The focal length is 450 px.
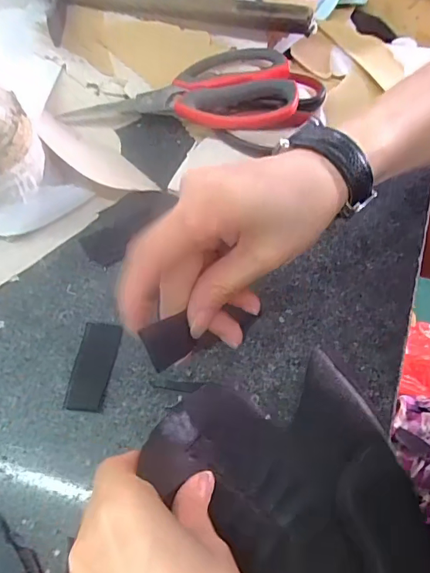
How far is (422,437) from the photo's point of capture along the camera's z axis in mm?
372

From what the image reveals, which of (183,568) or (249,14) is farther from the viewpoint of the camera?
(249,14)

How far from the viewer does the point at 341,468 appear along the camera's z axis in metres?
0.251

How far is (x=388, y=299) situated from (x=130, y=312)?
0.624 ft

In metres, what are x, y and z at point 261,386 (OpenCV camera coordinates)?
(0.029, 0.064, 0.280)

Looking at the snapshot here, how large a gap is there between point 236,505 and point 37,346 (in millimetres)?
161

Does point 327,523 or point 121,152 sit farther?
point 121,152

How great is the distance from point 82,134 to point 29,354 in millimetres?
198

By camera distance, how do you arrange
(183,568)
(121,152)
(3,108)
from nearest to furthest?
(183,568) < (3,108) < (121,152)

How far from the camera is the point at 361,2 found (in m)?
0.488

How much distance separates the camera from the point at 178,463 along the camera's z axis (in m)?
0.237

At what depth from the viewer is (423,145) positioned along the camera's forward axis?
28.0 cm

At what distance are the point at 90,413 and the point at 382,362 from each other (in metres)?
0.188

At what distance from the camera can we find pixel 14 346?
0.961 ft

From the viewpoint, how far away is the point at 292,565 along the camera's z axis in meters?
0.225

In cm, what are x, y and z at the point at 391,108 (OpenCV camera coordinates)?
(9.7, -9.7, 25.3)

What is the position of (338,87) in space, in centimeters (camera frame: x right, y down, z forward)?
(11.1, -17.8, 41.9)

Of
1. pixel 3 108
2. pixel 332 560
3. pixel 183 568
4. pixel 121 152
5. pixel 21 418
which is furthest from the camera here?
pixel 121 152

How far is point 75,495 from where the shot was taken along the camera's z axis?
24.5 cm

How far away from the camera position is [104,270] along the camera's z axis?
32.4cm

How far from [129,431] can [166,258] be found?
11.9cm

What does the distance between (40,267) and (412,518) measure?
0.286 meters

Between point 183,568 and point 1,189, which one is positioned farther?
point 1,189
